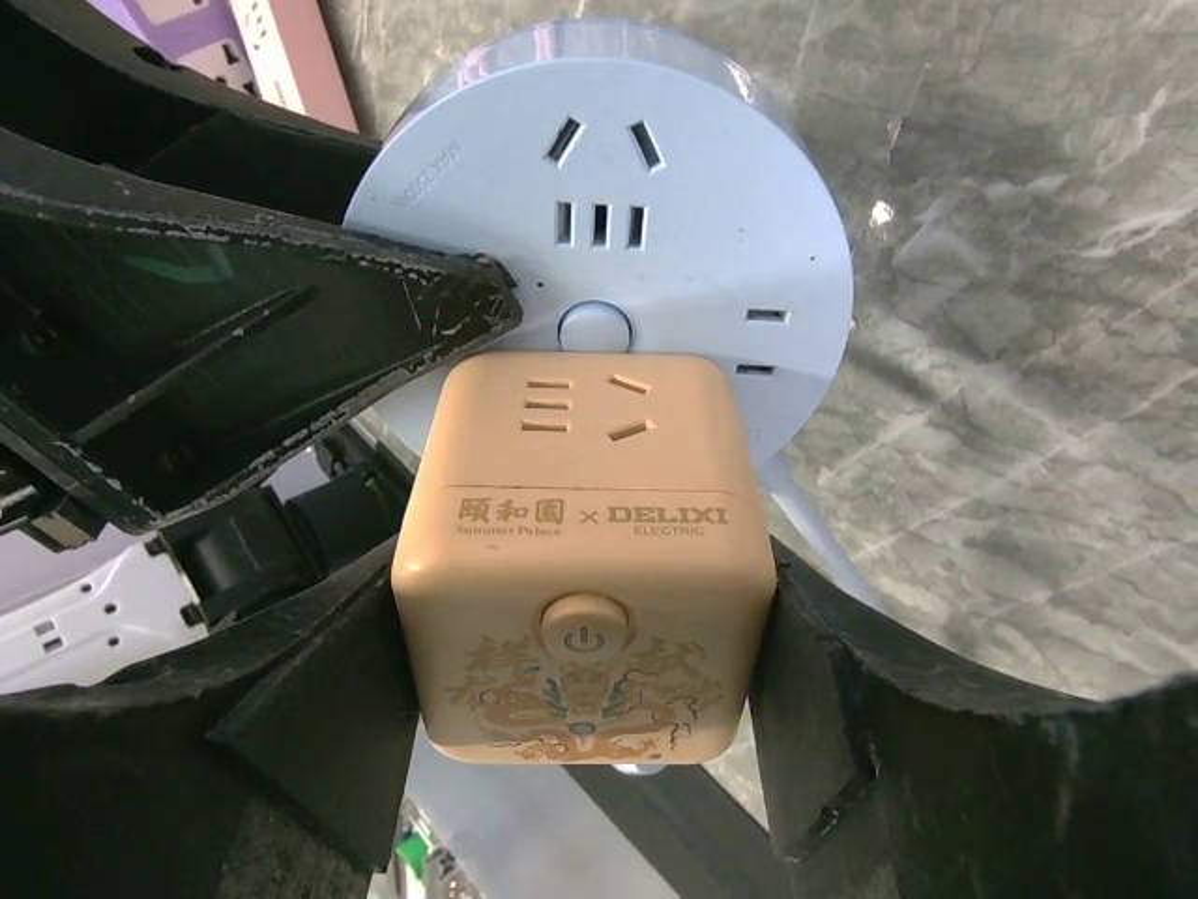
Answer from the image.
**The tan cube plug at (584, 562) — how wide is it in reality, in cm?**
About 5.5 centimetres, judging by the image.

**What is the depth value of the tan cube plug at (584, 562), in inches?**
That's 4.0 inches.

